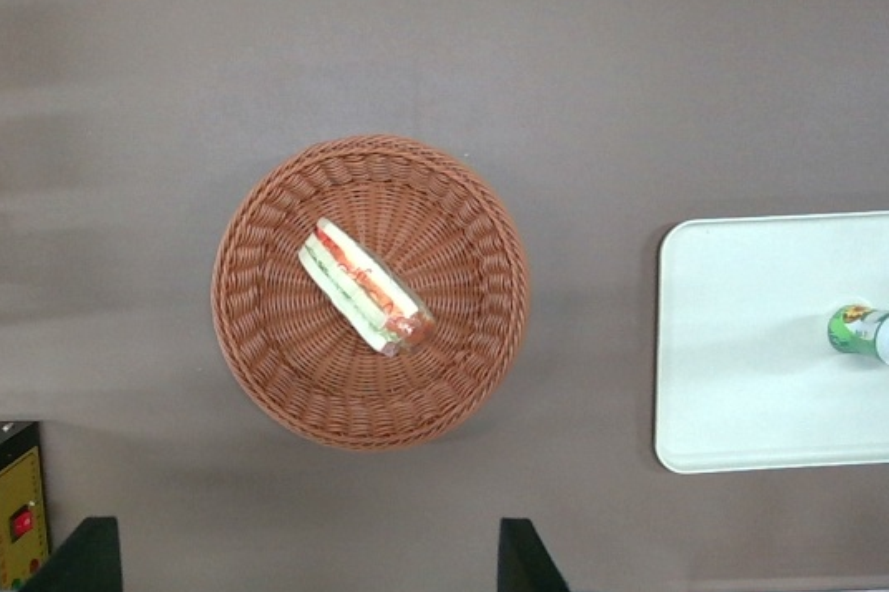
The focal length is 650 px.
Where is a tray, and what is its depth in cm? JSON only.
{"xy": [740, 347], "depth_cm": 64.9}
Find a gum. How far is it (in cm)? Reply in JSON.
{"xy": [856, 332], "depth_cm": 60.2}
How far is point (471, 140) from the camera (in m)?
0.614
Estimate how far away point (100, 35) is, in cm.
58.9
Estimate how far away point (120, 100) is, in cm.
59.8
